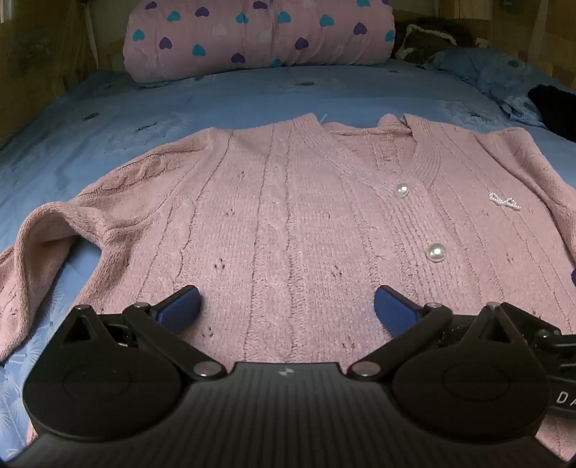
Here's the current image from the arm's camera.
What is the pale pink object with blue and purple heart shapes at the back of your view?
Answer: A pillow
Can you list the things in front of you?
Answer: I can see a pink cardigan, a blue sheet, a pink heart-patterned pillow, some dark fabric at the back and my black gripper with blue tips.
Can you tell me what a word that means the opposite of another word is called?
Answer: An antonym
please estimate depth for the surface at (439, 167)
In centimeters, please.
Answer: Around 23.2 cm.
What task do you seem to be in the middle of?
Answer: Handling or folding a cardigan
Between the pink knitted cardigan at (288, 201) and the surface at (376, 12), what's the distance (centimeters)?
Answer: Around 78.3 cm.
Any idea how far the surface at (456, 70) is from the blue bed sheet at (215, 94) (centimeters)?
Answer: Around 80.1 cm.
Going by depth from the camera, is the blue bed sheet at (215, 94) the nearer one relative to the pink knitted cardigan at (288, 201)?
Answer: No.
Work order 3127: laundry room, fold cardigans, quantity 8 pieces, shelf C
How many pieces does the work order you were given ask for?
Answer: The work order asks for 8 pieces.
